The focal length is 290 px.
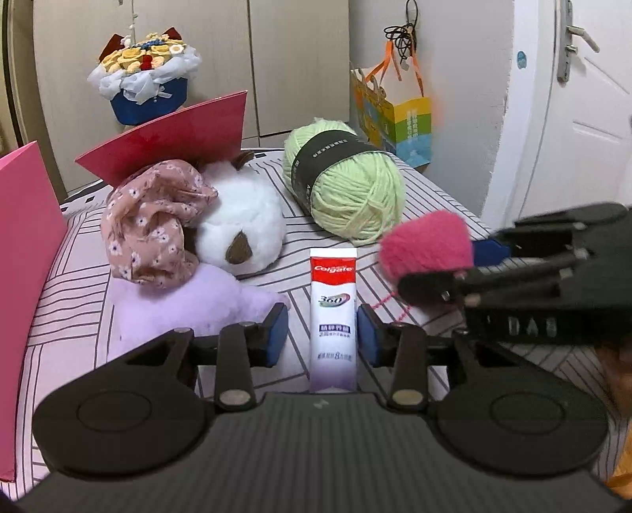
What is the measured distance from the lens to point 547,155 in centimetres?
51.3

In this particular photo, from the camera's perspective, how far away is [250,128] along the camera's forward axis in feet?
2.951

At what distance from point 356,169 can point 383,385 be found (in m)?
0.139

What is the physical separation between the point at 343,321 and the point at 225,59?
88.9 cm

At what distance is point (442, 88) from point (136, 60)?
2.243ft

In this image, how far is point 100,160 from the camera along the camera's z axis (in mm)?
112

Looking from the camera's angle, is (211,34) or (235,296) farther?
(211,34)

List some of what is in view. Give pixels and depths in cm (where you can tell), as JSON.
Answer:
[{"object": "green yarn ball", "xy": [348, 190], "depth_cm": 19.8}, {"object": "toothpaste tube", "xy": [334, 316], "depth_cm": 14.6}, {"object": "lilac plush", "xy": [178, 312], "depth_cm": 12.5}, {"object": "pink box", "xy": [24, 276]}, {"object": "floral cloth", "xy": [154, 225], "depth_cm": 11.9}, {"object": "white plush", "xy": [241, 221], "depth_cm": 16.9}]

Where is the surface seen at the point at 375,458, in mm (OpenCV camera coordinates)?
(10, 37, 41)

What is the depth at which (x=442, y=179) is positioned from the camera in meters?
0.669

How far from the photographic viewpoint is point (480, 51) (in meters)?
0.428

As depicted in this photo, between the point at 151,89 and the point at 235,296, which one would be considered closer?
the point at 235,296

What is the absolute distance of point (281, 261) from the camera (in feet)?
0.678

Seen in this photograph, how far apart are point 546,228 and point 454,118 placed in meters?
0.523

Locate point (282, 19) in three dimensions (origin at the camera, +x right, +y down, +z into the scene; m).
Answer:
(-0.116, -0.699, 0.723)

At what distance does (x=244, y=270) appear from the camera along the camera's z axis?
17.9 cm

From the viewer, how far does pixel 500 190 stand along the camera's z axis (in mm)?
544

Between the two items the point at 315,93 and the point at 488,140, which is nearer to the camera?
the point at 488,140
